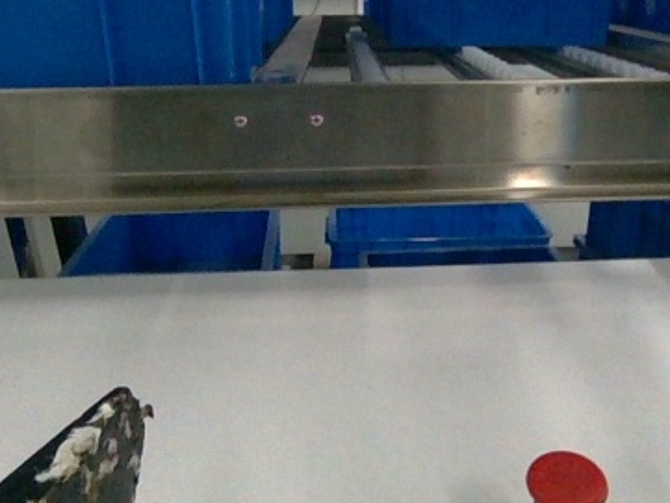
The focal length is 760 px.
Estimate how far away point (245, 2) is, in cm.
56.1
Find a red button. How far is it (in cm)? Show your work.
Pixel: (568, 485)
Opposite edges: (528, 484), (607, 484)
Apparent size = 607 - 528 = 79 px
Physical size ≈ 3.7 cm
Depth = focal length · physical size / apparent size = 760 · 3.7 / 79 = 35.6 cm
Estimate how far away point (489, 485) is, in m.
0.448
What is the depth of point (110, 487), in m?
0.089
